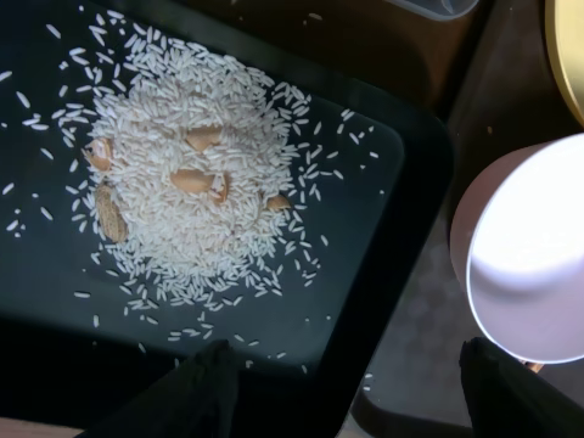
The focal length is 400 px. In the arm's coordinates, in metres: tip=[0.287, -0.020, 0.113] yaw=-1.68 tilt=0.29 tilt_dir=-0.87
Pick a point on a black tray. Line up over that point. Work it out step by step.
Black tray: pixel (35, 375)
Spot straight below the gripper: (298, 229)
Gap right in the picture ~ -0.128 m
Gap up in the picture ~ -0.063 m
Picture right, in the arm's axes = (cos(yaw), sin(yaw)) = (cos(-1.68), sin(-1.68)) = (-0.109, -0.994)
Picture up, in the arm's axes = (-sin(yaw), cos(yaw)) = (0.994, -0.109)
Move = gap right * picture right + gap up * picture up = -0.128 * (-0.109, -0.994) + (-0.063) * (0.994, -0.109) = (-0.049, 0.134) m
Target = tip + move = (0.287, -0.020) + (-0.049, 0.134) = (0.238, 0.114) m
Length of the move = sqrt((-0.049)**2 + 0.134**2) = 0.143 m
Lined up before the move (within 0.02 m)? 0.143 >= 0.02, so no
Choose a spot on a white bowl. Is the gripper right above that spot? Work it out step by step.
White bowl: pixel (568, 224)
Spot straight below the gripper: (298, 229)
Gap right in the picture ~ 0.159 m
Gap up in the picture ~ -0.002 m
Picture right, in the arm's axes = (cos(yaw), sin(yaw)) = (cos(-1.68), sin(-1.68)) = (-0.109, -0.994)
Picture up, in the arm's axes = (-sin(yaw), cos(yaw)) = (0.994, -0.109)
Move = gap right * picture right + gap up * picture up = 0.159 * (-0.109, -0.994) + (-0.002) * (0.994, -0.109) = (-0.019, -0.158) m
Target = tip + move = (0.287, -0.020) + (-0.019, -0.158) = (0.268, -0.178) m
Length of the move = sqrt((-0.019)**2 + (-0.158)**2) = 0.159 m
Lined up (within 0.02 m)? 0.159 >= 0.02, so no
